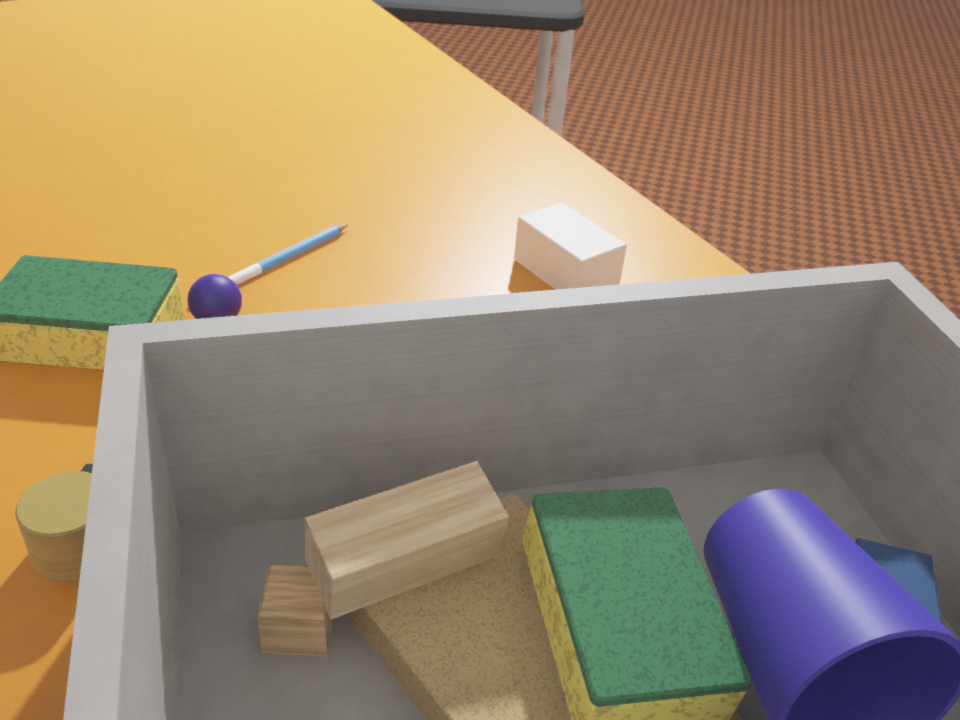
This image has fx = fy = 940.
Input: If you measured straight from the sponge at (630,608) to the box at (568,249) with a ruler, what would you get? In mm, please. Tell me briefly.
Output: Around 312 mm.
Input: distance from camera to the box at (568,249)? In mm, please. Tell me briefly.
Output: Roughly 629 mm.
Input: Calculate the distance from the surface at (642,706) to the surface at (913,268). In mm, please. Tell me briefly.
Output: Looks like 1770 mm.
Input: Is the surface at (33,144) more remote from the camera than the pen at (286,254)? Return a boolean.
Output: true
